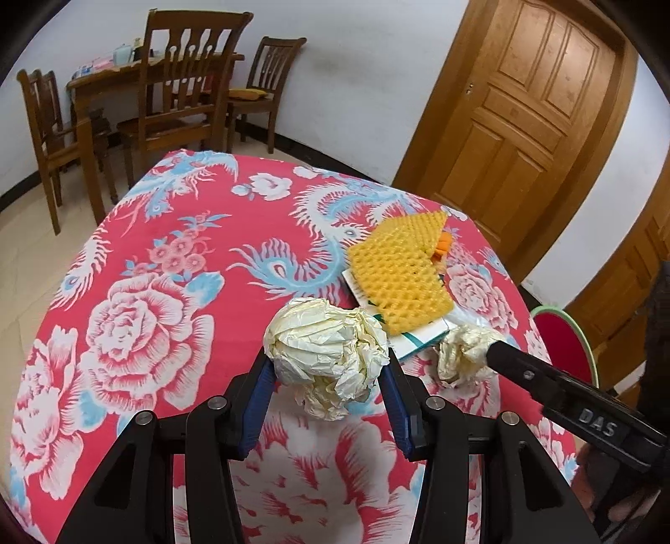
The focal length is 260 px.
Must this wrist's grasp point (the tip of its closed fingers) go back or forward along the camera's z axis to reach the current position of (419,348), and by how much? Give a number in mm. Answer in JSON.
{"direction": "forward", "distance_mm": 45}

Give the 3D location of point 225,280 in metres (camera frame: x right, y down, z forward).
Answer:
(-0.085, -0.005, 0.201)

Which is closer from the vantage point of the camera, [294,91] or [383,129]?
[383,129]

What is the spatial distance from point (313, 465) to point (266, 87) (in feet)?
6.562

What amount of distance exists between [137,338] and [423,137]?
1.485 metres

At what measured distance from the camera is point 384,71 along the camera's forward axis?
106.4 cm

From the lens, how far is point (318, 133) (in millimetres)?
1532

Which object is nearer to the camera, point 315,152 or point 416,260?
point 416,260

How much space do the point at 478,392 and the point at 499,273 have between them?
23.9cm

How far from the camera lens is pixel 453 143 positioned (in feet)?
4.132

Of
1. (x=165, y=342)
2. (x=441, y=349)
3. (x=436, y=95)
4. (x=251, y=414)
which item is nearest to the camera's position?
(x=251, y=414)

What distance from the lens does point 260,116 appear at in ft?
5.409

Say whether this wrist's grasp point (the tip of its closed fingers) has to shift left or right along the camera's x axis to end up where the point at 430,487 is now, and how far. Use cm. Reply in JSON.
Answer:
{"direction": "right", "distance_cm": 2.3}

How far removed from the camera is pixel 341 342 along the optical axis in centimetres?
9.5

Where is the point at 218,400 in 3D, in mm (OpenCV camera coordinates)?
(-36, 37, 74)

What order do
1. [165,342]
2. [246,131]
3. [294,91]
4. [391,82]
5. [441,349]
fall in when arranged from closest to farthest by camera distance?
[165,342], [441,349], [391,82], [294,91], [246,131]

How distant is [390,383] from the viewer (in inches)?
3.67

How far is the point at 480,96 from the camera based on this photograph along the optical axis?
98.8cm

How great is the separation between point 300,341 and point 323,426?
0.088m

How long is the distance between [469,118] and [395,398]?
5.420 feet

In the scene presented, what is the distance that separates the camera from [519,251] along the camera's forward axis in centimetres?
125.9

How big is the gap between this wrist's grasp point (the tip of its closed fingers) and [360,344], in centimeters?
3.2

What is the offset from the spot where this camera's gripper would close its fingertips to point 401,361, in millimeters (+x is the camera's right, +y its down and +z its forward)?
(54, 21, 52)

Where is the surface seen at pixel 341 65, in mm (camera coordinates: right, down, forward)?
(74, -1364, 1158)

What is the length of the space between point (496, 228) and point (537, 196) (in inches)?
14.05

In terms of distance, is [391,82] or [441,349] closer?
[441,349]

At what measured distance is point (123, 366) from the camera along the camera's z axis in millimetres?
128
